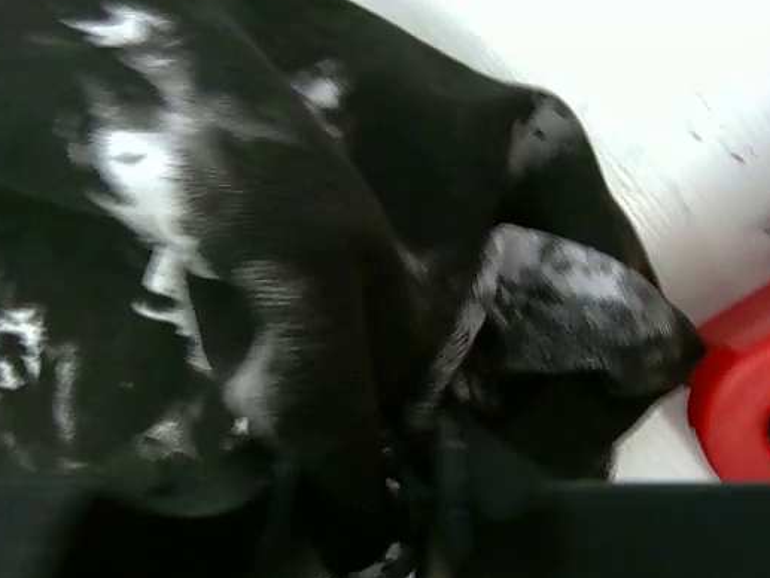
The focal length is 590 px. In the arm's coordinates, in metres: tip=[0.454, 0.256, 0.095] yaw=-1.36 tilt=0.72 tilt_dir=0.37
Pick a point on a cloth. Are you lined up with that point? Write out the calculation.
Cloth: pixel (73, 370)
Spot straight below the gripper: (385, 383)
Offset right in the picture: about -0.077 m
Offset up in the picture: about 0.004 m
Picture right, in the arm's axes = (cos(yaw), sin(yaw)) = (cos(-1.36), sin(-1.36)) = (0.209, -0.978)
Picture up, in the arm's axes = (-sin(yaw), cos(yaw)) = (0.978, 0.209)
Move = offset right * picture right + offset up * picture up = -0.077 * (0.209, -0.978) + 0.004 * (0.978, 0.209) = (-0.012, 0.076) m
New position = tip + move = (0.454, 0.256) + (-0.012, 0.076) = (0.442, 0.332) m
Length of the move = sqrt((-0.012)^2 + 0.076^2) = 0.077 m
Lined up (within 0.02 m)? 0.077 >= 0.02, so no
